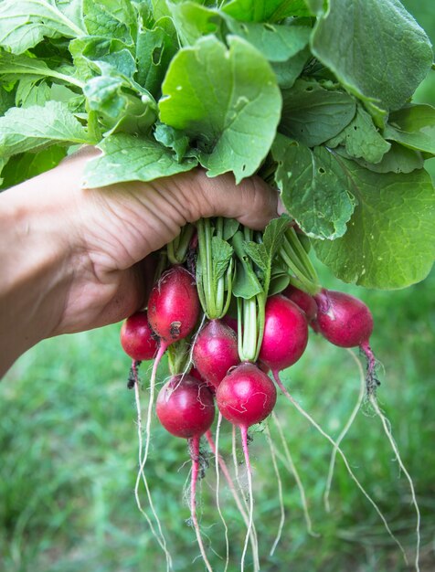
distance the radish root near 346,465 and the radish leaf near 223,103
Use inches. A rough figure will do. Reply in plain English.
Best guess: 10 inches.
How far back is the red radish near 169,323 relative to the radish leaf near 223,103, as seen by the camera, in inches? A rough figure will do. Reply in plain English.
Something like 3 inches.
Please tell me the depth of the point at 31,82 as seen from the camera. Use inches. A rough figure will do. Reply in plain English.
24 inches, roughly.
From where this photo was taken, how far away is the radish root near 346,465, in inches? A rough figure will do. Reply in plain English.
About 25 inches from the camera.
Between the red radish near 169,323 and the point at 31,82, how far is it, in inches? A rough figure will do. Reply in plain English.
About 7 inches.
Could you estimate how far the point at 271,349 is from the camera, in inches? A rough figure will do. Reply in plain English.
It's roughly 23 inches from the lens.
Please report the distance between the lens and the point at 71,222. Use inches. A rough figure will do. Reply in plain English.
Approximately 23 inches.
In the actual world, the point at 271,349 is how far from the point at 71,222, in inches? A rough figure will do. Reply in plain English.
approx 5 inches
